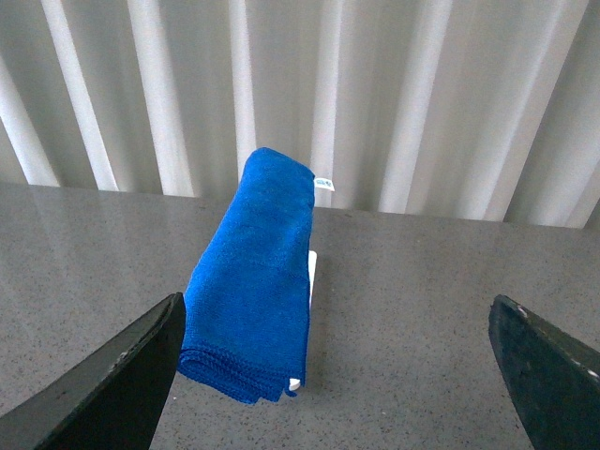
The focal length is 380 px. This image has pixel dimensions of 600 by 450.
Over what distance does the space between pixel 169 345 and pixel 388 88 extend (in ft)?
2.047

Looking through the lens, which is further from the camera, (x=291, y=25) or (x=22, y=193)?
(x=22, y=193)

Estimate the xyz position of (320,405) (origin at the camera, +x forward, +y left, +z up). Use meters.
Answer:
(0.373, -0.020, -0.175)

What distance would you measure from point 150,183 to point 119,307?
1.198 feet

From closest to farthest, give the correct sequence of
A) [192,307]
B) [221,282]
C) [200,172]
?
1. [192,307]
2. [221,282]
3. [200,172]

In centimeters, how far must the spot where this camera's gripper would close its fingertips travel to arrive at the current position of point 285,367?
18.0

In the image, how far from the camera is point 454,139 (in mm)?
666

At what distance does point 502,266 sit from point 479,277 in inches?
2.44

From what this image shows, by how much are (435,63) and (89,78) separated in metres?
0.563

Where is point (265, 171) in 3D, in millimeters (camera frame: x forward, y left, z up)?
(445, 40, 70)

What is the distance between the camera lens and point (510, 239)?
26.31 inches

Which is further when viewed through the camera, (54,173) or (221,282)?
(54,173)

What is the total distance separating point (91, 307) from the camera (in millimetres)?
480

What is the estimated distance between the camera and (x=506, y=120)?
0.617 meters

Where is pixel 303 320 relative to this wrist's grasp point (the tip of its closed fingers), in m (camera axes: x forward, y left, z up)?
(0.201, 0.006, -0.051)

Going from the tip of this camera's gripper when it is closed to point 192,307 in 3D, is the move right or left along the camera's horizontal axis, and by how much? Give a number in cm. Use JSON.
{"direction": "left", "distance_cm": 8.3}

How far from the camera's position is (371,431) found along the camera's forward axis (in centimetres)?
35.1

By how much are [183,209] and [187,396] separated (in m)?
0.411

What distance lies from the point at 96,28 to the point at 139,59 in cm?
8.2

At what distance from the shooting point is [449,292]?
0.530 meters

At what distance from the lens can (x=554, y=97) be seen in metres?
0.618

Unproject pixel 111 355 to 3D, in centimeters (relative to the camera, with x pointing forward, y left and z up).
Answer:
(7.4, 3.7, -2.5)

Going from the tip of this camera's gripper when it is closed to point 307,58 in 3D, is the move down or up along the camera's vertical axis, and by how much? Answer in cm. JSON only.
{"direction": "up", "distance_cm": 29.9}

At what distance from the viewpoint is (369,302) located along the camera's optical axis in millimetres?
507

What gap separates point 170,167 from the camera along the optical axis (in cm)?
72.2

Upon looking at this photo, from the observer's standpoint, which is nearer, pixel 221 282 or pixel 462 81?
pixel 221 282

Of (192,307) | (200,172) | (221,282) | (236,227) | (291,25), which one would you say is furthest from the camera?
(200,172)
